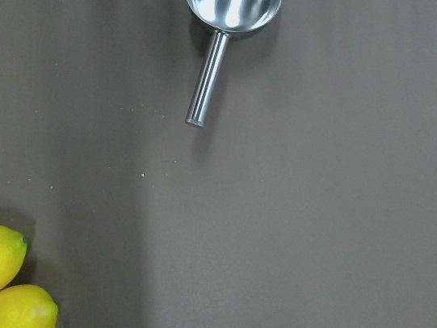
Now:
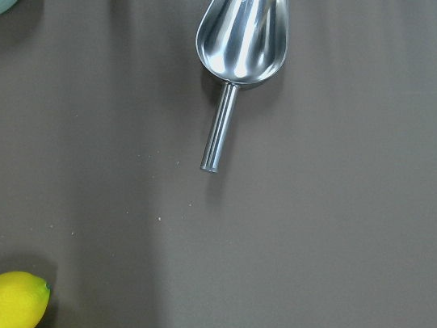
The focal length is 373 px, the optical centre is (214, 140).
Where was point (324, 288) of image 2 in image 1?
[310, 249]
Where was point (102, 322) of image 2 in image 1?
[82, 278]
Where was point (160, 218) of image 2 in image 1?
[143, 174]
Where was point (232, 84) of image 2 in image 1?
[222, 32]
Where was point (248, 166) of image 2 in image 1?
[237, 123]
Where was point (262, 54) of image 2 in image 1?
[256, 2]
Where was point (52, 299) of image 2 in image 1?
[29, 253]
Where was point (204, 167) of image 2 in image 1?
[190, 120]
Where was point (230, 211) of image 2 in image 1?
[217, 169]
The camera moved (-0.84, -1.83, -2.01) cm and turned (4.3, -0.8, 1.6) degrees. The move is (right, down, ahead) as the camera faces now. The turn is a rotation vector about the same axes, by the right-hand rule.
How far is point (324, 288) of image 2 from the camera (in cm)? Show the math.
Same point in image 1: (310, 249)
Lens distortion: small
Corrected for the turn = (310, 249) rotated by (-4.3, 0.8, -1.6) degrees = (322, 278)
Parallax in y = 278 - 288 = -10 px
Pixels from centre = 278 - 140 = 138 px
Depth = (focal length * move down - pixels from centre * move ahead) / parallax = (373 * (-1.83) - 138 * (-2.01)) / (-10) = (-682.59 - (-277.38)) / (-10) = -405.21 / (-10) = 40.5 cm
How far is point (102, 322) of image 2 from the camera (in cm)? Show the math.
Same point in image 1: (82, 278)
Lens distortion: small
Corrected for the turn = (82, 278) rotated by (-4.3, 0.8, -1.6) degrees = (88, 314)
Parallax in x = 88 - 102 = -14 px
Pixels from centre = 88 - 214 = -126 px
Depth = (focal length * move right - pixels from centre * move ahead) / parallax = (373 * (-0.84) - (-126) * (-2.01)) / (-14) = (-313.32 - 253.26) / (-14) = -566.58 / (-14) = 40.5 cm
